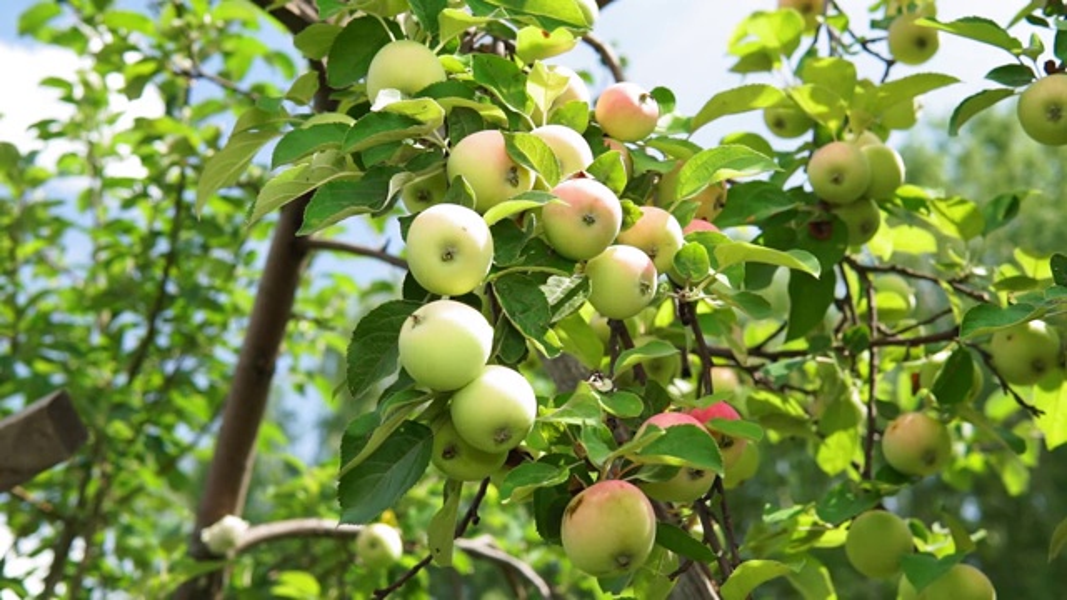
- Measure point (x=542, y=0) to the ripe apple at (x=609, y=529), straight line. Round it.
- About 37 cm.
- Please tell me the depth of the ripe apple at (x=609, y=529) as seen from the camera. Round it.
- About 101 cm.
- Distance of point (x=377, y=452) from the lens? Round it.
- About 105 cm.
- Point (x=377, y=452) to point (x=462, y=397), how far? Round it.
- About 8 cm.
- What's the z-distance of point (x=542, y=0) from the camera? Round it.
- About 116 cm.
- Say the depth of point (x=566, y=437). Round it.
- About 109 cm.
